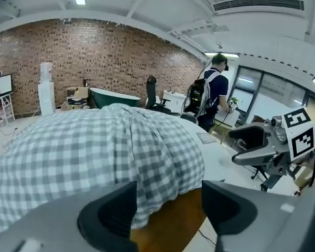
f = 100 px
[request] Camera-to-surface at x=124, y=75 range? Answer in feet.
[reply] 9.1
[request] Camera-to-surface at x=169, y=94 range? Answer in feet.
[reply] 11.8
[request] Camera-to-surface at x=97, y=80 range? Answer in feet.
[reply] 8.0
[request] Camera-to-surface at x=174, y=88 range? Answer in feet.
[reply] 12.7
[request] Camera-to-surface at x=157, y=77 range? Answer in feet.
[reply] 10.9
